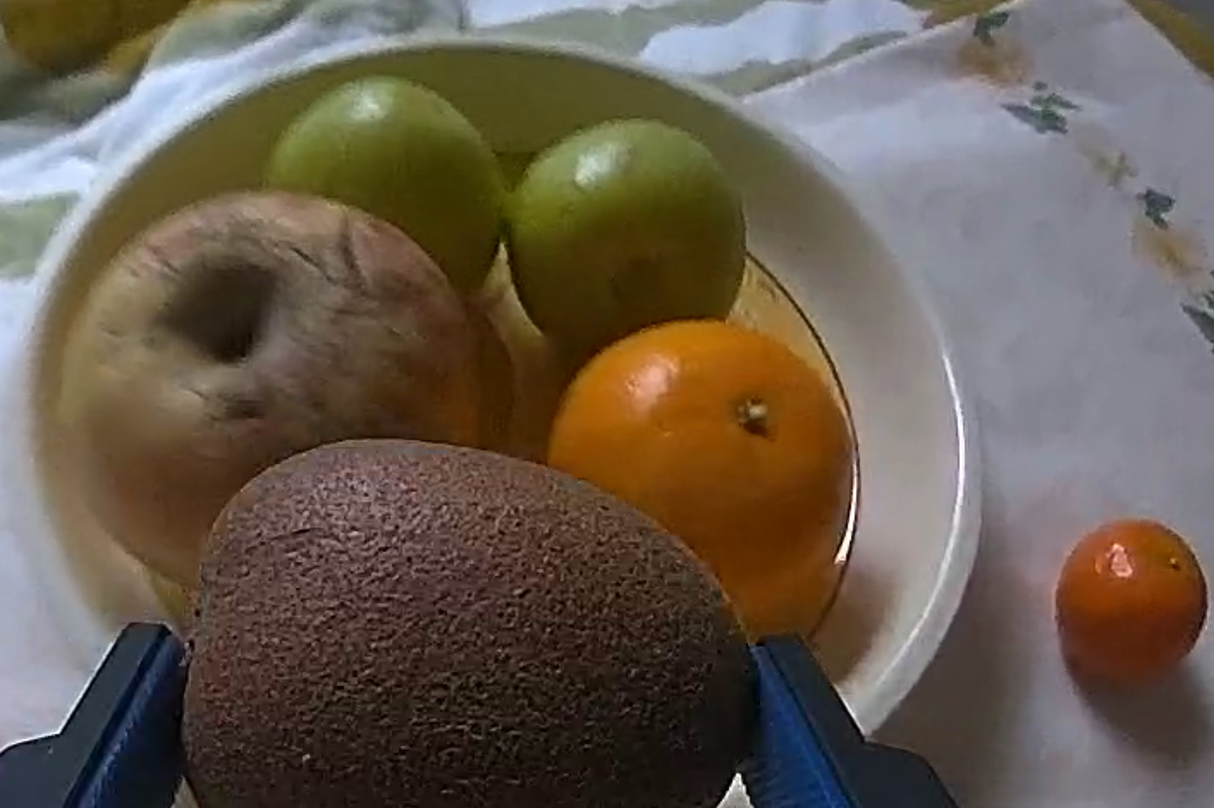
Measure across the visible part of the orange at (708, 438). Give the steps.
Physical size: about 5.7 cm
Endpoints: (604, 349), (839, 551)
Size in pixels = sqrt((839 - 604)^2 + (551 - 349)^2) = 310 px
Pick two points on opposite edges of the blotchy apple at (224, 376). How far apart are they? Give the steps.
Physical size: about 6.8 cm
Endpoints: (69, 455), (438, 269)
Size in pixels = sqrt((438 - 69)^2 + (455 - 269)^2) = 413 px
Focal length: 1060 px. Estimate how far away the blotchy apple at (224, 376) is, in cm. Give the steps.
Depth = focal length * physical size / size in pixels = 1060 * 6.8 / 413 = 17.5 cm
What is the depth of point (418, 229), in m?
0.211
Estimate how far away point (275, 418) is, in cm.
15.6
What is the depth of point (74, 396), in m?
0.167
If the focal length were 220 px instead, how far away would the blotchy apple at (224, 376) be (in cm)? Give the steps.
Depth = focal length * physical size / size in pixels = 220 * 6.8 / 413 = 3.6 cm
